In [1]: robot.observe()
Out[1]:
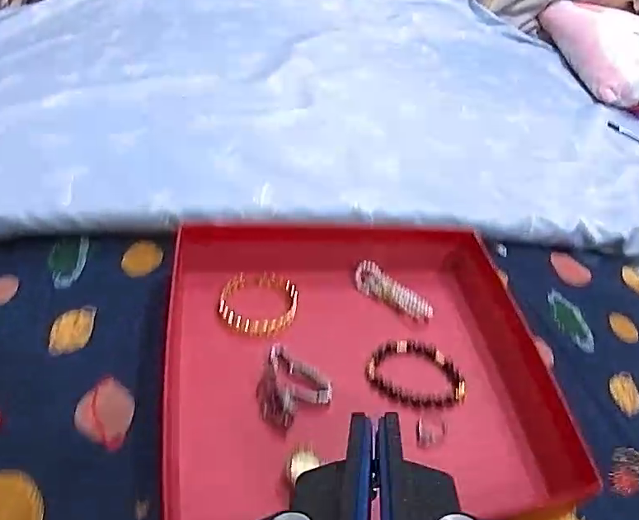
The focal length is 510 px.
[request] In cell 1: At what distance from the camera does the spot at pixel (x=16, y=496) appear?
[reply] about 24.0 centimeters
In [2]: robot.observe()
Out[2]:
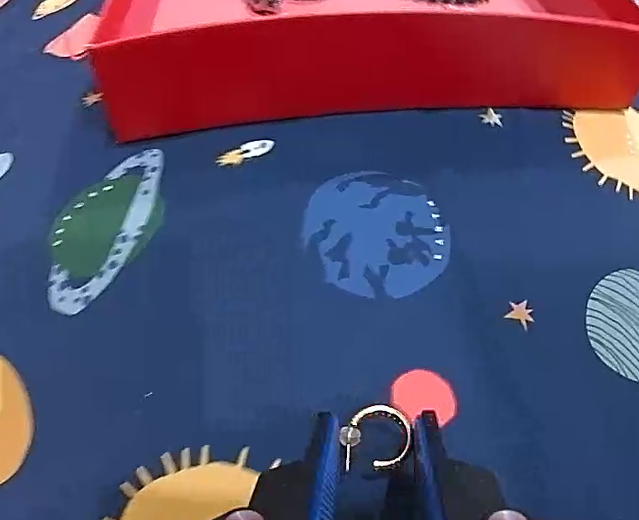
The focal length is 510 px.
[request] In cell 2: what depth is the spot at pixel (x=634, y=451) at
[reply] about 12.8 centimeters
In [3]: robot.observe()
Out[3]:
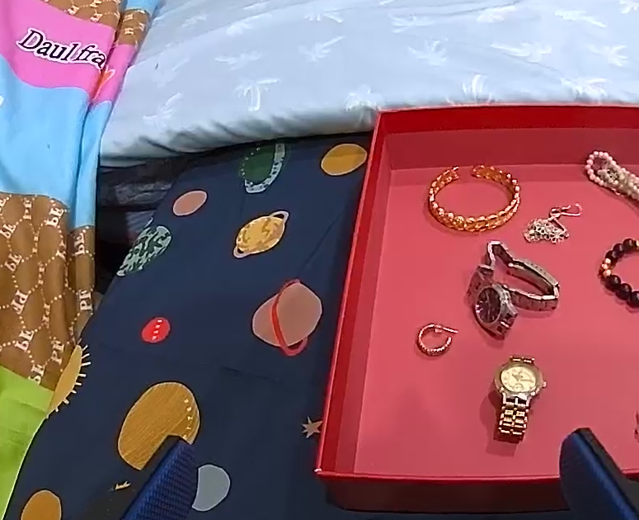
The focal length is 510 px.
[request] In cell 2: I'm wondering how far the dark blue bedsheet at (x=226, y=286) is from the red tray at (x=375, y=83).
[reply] about 9.8 centimeters
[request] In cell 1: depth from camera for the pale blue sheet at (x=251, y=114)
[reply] about 53.7 centimeters
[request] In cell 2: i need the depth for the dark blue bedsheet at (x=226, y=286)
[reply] about 16.2 centimeters
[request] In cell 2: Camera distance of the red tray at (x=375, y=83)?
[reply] about 19.1 centimeters
